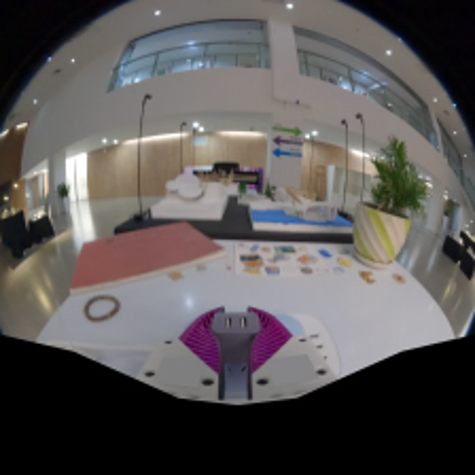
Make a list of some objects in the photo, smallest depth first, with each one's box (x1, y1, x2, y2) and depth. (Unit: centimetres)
- striped plant pot: [354, 204, 409, 267], 34.1 cm
- red notebook: [70, 223, 225, 295], 34.6 cm
- sticker sheet: [235, 242, 354, 278], 43.5 cm
- black chair: [212, 161, 240, 174], 367.3 cm

